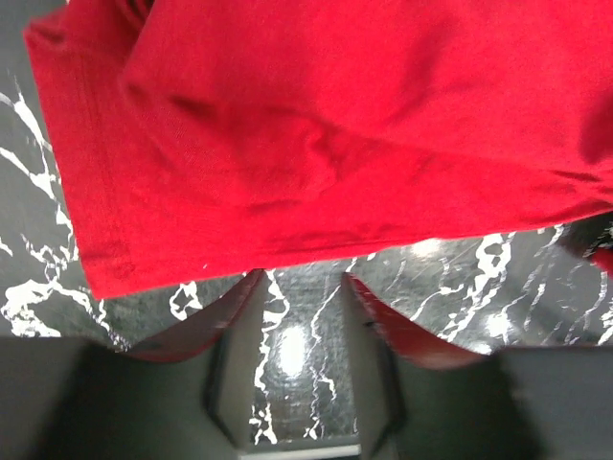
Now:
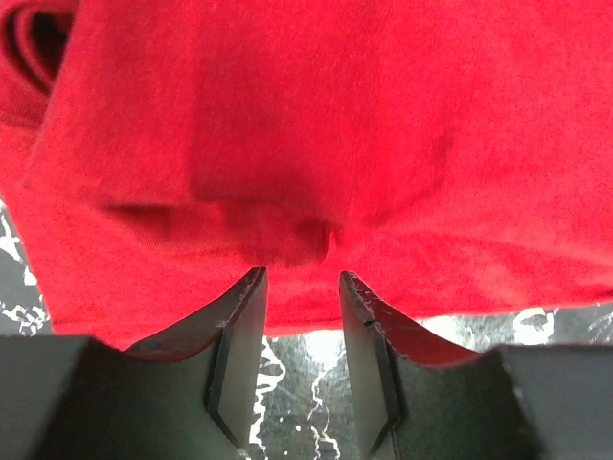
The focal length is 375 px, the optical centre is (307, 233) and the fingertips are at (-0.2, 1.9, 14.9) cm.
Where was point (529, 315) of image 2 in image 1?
[489, 243]
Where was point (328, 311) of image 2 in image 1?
[330, 241]
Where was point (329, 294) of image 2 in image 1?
[331, 223]
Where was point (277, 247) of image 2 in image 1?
[294, 166]
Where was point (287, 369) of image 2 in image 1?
[291, 304]
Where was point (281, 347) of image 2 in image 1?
[286, 280]
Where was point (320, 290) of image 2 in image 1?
[325, 217]
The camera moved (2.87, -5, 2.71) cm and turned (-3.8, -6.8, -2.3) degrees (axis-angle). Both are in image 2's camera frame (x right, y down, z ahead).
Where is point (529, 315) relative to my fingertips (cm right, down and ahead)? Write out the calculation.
In image 1: (489, 243)
Lens distortion: small
With the camera's turn undone = (489, 243) rotated by (3.8, 6.8, 2.3) degrees = (547, 227)
Shift in y = 227 - 315 = -88 px
Pixels from centre = 227 - 233 = -6 px
Depth = (focal length × move down - pixels from centre × move ahead) / shift = (375 × (-5) - (-6) × 2.71) / (-88) = (-1875 - (-16.26)) / (-88) = -1858.74 / (-88) = 21.1 cm
Right of the camera = (x - centre x) × depth / focal length = (529 - 307) × 21.1 / 375 = 12.5 cm
Down from the camera = (y - centre y) × depth / focal length = (315 - 233) × 21.1 / 375 = 4.6 cm
From the fingertips = (right, down, depth) - fingertips = (12.5, 4.6, 21.1) - (-0.2, 1.9, 14.9) = (12.7, 2.7, 6.2) cm
Between the fingers? no
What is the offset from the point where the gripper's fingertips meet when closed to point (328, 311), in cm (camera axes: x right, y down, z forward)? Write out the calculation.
In image 1: (330, 241)
Lens distortion: small
With the camera's turn undone = (330, 241) rotated by (3.8, 6.8, 2.3) degrees = (375, 218)
Shift in y = 218 - 311 = -93 px
Pixels from centre = 218 - 233 = -15 px
Depth = (focal length × move down - pixels from centre × move ahead) / shift = (375 × (-5) - (-15) × 2.71) / (-93) = (-1875 - (-40.65)) / (-93) = -1834.35 / (-93) = 19.7 cm
Right of the camera = (x - centre x) × depth / focal length = (328 - 307) × 19.7 / 375 = 1.1 cm
Down from the camera = (y - centre y) × depth / focal length = (311 - 233) × 19.7 / 375 = 4.1 cm
From the fingertips = (right, down, depth) - fingertips = (1.1, 4.1, 19.7) - (-0.2, 1.9, 14.9) = (1.3, 2.2, 4.8) cm
Between the fingers? no
